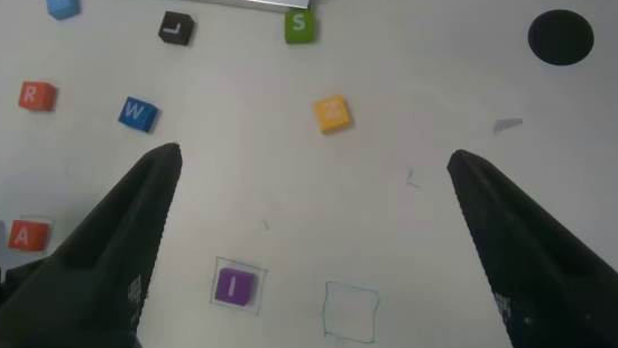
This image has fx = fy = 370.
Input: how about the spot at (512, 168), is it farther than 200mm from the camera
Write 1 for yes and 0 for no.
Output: 1
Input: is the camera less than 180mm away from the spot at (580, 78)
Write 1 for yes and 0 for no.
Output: 0
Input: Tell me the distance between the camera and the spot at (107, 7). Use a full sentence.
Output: The range from the camera to the spot at (107, 7) is 410mm.
